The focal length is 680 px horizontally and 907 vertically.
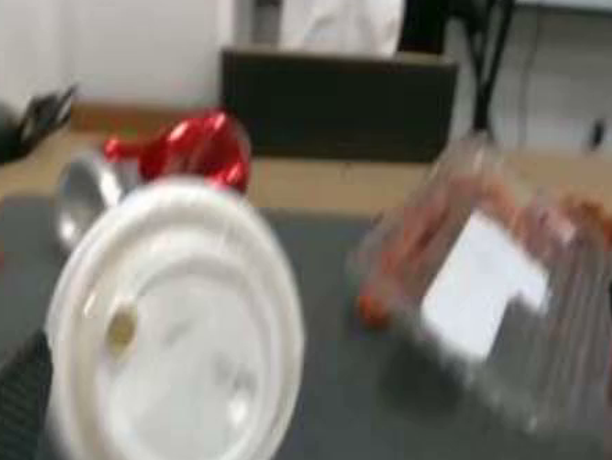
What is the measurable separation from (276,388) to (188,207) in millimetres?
57

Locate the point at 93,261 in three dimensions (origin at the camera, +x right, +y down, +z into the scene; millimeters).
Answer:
(-70, 8, 218)

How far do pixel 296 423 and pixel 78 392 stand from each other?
4.62 inches

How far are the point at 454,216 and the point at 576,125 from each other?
2733 millimetres

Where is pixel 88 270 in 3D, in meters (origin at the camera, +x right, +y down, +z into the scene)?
(-0.071, 0.010, 0.218)

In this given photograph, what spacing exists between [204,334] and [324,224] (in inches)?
11.73

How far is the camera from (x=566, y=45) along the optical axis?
2.823 meters

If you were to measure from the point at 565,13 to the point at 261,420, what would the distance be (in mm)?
2641

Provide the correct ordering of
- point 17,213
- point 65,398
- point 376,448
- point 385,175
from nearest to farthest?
point 65,398 → point 376,448 → point 17,213 → point 385,175

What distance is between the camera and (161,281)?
0.221 metres

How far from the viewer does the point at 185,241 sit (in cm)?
22.6

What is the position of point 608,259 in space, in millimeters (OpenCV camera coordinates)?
(184, 14, 421)

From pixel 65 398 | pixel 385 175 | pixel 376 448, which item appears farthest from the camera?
pixel 385 175

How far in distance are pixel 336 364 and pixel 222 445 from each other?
0.410 feet

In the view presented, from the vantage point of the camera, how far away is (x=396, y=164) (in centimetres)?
68.8

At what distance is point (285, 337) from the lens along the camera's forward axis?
242 mm

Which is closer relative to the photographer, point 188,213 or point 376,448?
point 188,213

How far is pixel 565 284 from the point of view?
1.269 ft

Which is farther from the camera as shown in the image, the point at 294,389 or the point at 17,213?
the point at 17,213

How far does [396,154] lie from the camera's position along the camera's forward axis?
691mm

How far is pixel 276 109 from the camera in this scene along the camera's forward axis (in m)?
0.660

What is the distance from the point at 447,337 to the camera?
0.308m
